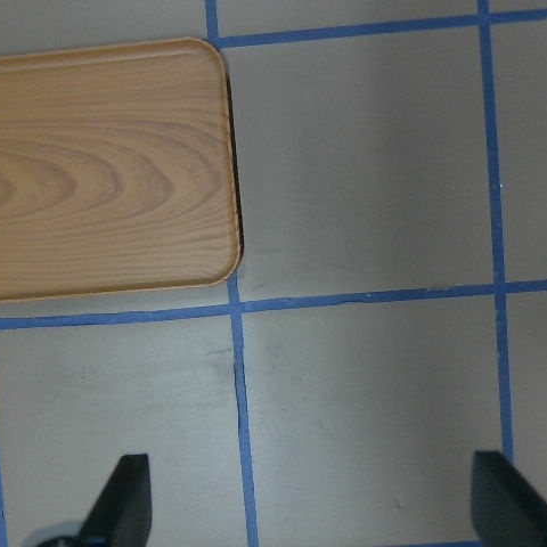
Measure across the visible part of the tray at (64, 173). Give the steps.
Physical size ≈ 22.1 cm
Edges: (57, 53), (77, 293)
Size in pixels = √((77 - 57)² + (293 - 53)²) = 241 px
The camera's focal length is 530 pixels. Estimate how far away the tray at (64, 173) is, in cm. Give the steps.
Depth = focal length · physical size / size in pixels = 530 · 22.1 / 241 = 48.6 cm
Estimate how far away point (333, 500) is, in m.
0.497
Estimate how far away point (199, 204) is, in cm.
48.4
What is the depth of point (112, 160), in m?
0.486
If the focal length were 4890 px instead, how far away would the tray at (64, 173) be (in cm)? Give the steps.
Depth = focal length · physical size / size in pixels = 4890 · 22.1 / 241 = 448.4 cm
